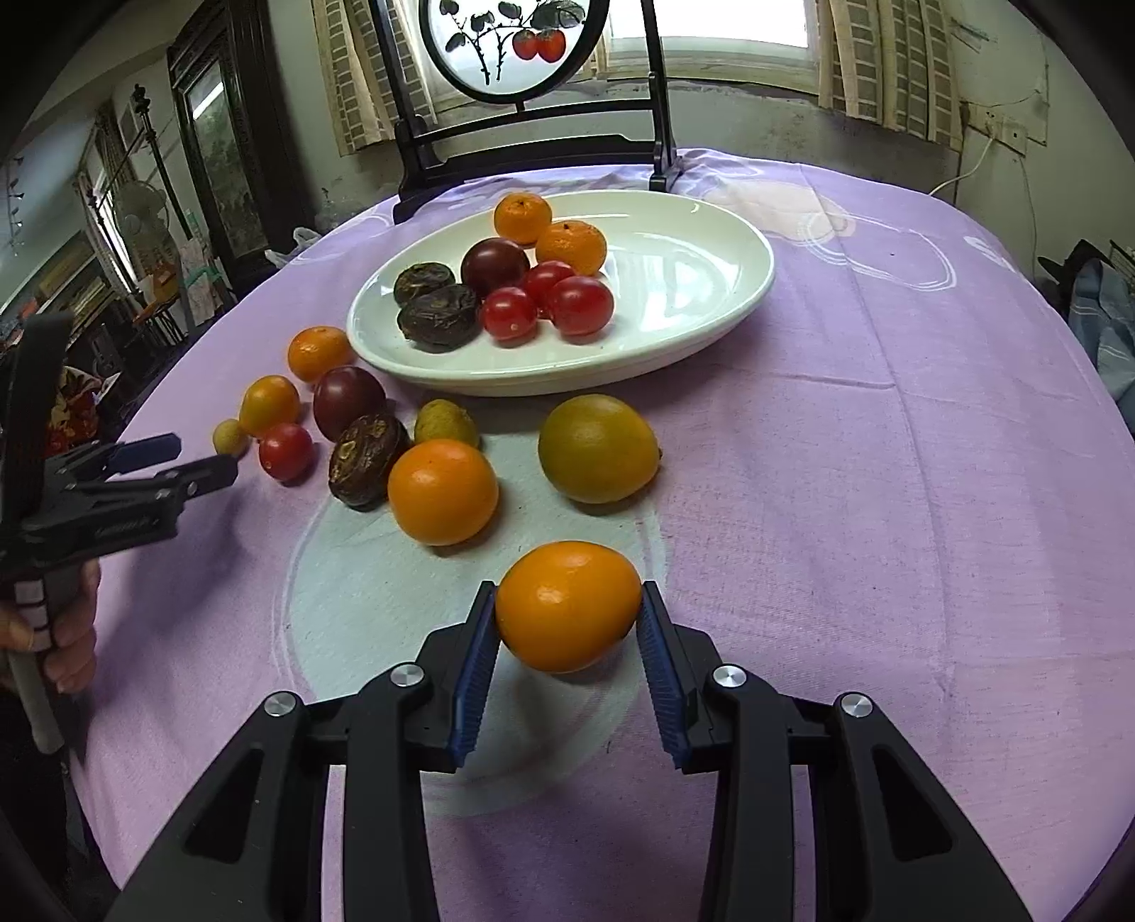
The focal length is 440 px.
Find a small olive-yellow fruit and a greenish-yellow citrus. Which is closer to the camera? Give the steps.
Small olive-yellow fruit: pixel (445, 424), depth ≈ 16.9 cm
Greenish-yellow citrus: pixel (598, 449), depth ≈ 13.8 cm
Comparison: 13.8 < 16.9
Closer: greenish-yellow citrus
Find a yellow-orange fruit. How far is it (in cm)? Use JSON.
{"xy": [268, 405], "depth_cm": 20.2}
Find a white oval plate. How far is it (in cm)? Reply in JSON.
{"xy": [710, 284], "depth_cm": 22.9}
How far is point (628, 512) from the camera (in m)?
0.155
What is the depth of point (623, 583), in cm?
10.6
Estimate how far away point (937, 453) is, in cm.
14.4
